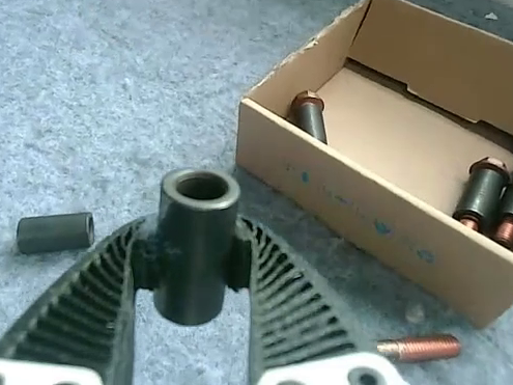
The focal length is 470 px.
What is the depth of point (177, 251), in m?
0.105
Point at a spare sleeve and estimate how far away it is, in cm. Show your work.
Location: (53, 231)
Edges: (53, 215), (57, 251)
Size in pixels = √((57 − 53)² + (251 − 215)²) = 36 px
True size ≈ 1.8 cm
Depth = focal length × true size / size in pixels = 470 × 1.8 / 36 = 23.5 cm
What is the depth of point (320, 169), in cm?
23.0
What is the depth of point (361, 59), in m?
0.337
